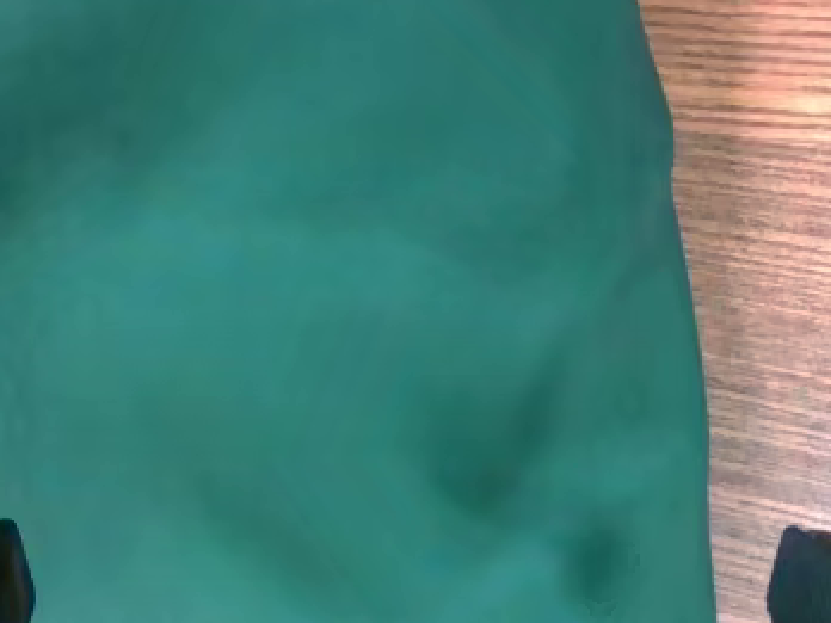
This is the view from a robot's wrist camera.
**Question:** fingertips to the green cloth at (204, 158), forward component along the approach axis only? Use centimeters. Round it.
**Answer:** approx. 12 cm

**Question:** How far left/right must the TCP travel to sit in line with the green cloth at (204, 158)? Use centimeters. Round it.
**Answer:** left 5 cm

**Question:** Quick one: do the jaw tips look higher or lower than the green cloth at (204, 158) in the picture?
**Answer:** lower

